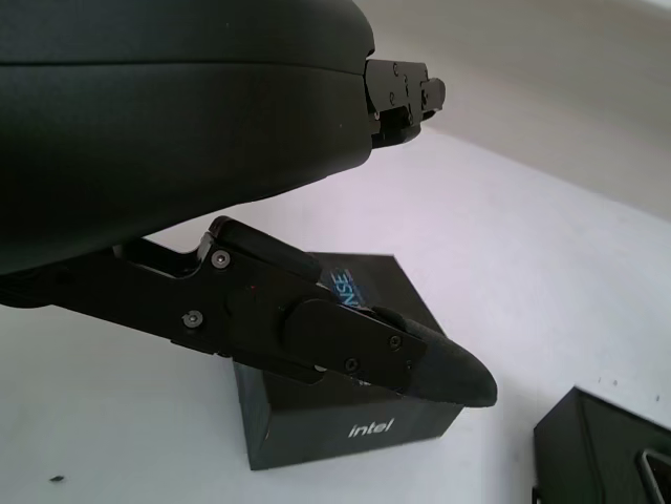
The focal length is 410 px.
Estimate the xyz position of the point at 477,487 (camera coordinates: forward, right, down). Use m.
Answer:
(0.165, 0.058, 0.097)

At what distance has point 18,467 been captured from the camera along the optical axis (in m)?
0.130

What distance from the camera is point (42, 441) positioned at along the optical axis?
5.41 inches

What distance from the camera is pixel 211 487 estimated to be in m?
0.140

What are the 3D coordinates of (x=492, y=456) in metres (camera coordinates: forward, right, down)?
(0.179, 0.069, 0.091)

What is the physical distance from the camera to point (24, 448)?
5.31 inches

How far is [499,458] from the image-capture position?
179 mm

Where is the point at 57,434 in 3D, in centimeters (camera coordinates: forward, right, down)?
(14.0, -9.6, 6.4)

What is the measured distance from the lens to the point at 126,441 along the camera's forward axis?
0.473 feet

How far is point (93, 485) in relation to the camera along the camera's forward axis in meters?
0.132

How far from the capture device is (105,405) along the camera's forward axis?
5.96 inches

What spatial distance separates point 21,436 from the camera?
5.40 inches
